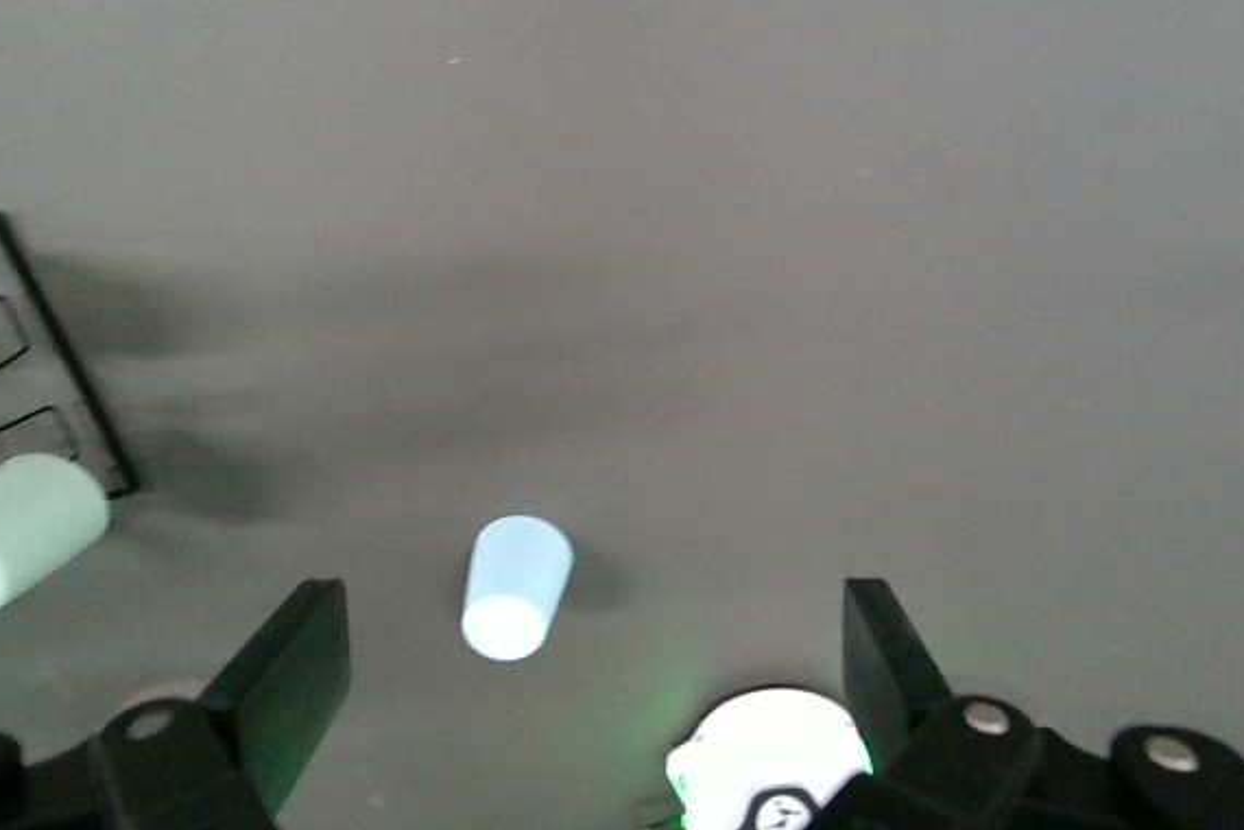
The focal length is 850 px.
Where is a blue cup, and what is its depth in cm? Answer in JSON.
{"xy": [518, 586], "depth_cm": 58.9}
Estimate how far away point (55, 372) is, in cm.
61.5
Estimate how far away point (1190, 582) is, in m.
0.66
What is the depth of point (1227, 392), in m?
0.60
